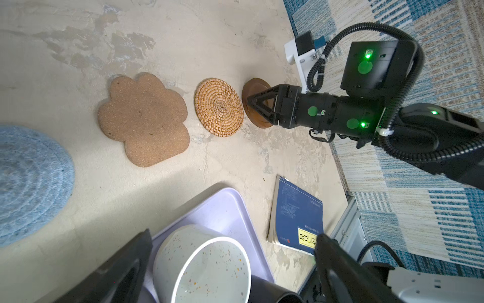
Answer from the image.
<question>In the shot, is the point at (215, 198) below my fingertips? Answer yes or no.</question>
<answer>No.</answer>
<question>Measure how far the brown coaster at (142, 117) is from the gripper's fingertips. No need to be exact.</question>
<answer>About 21 cm.</answer>
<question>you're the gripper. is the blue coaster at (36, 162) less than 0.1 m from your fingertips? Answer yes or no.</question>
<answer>No.</answer>
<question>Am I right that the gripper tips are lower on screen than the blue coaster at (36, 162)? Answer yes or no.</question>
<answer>Yes.</answer>
